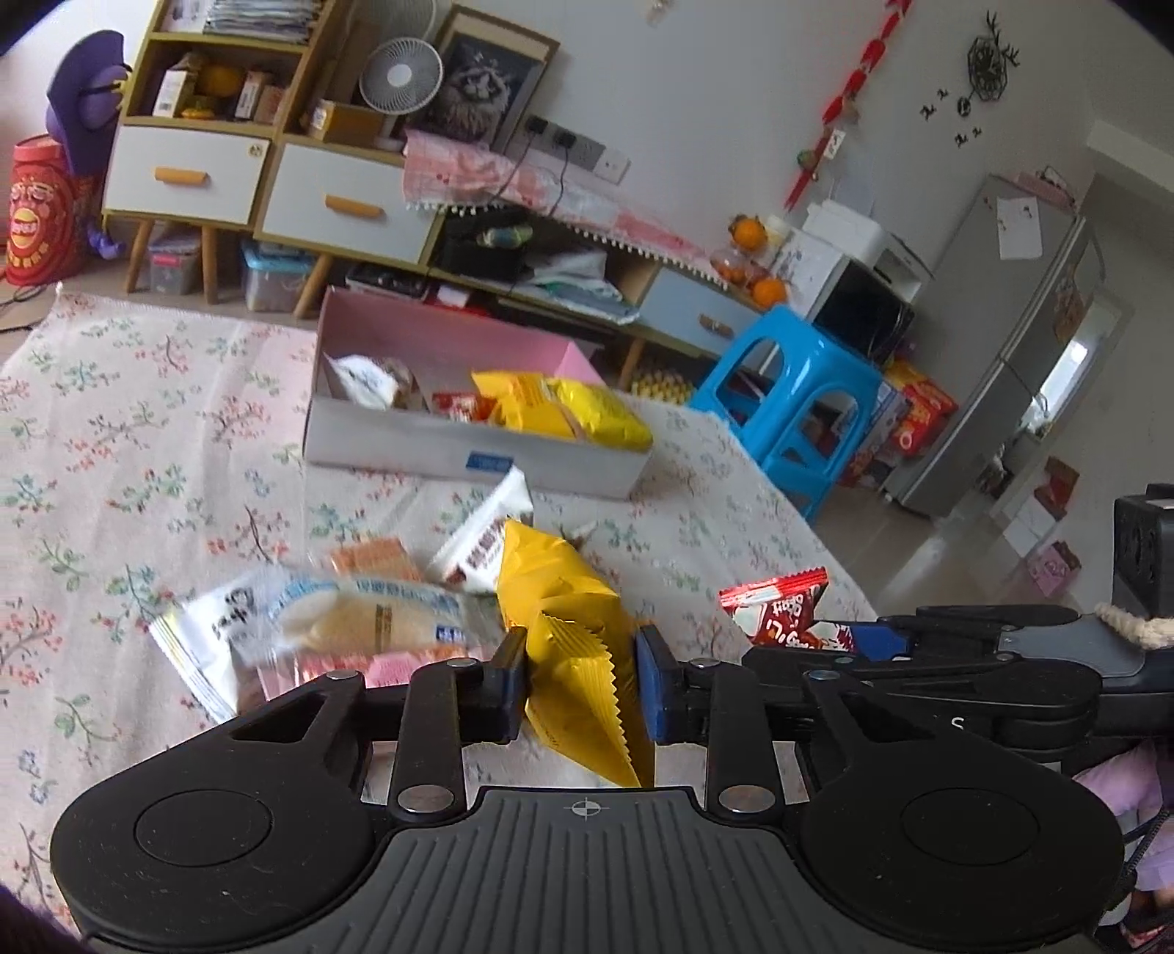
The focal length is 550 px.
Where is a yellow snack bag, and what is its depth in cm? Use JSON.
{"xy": [596, 409], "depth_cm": 39.4}
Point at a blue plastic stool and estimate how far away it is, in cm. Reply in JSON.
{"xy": [817, 365], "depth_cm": 113.5}
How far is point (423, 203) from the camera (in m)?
0.967
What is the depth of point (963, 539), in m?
2.364
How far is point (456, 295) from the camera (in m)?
1.166
